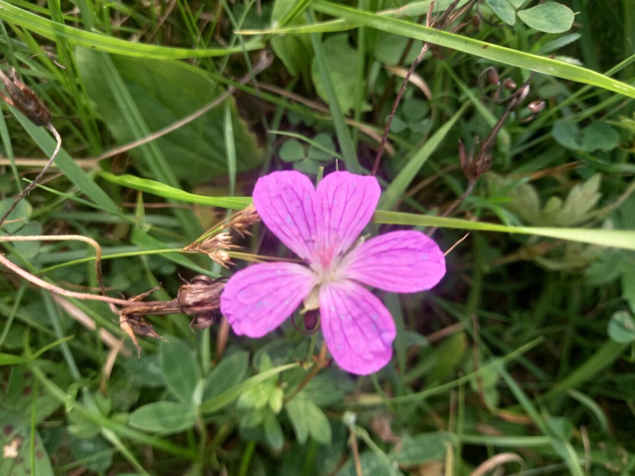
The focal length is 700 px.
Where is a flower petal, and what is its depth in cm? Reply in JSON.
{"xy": [396, 262], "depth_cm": 9.7}
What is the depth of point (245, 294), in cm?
9.3
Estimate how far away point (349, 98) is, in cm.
12.6
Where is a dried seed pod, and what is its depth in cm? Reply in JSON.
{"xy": [201, 295], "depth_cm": 9.9}
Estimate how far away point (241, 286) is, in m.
0.093
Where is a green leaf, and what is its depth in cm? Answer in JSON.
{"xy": [168, 108], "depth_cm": 12.1}
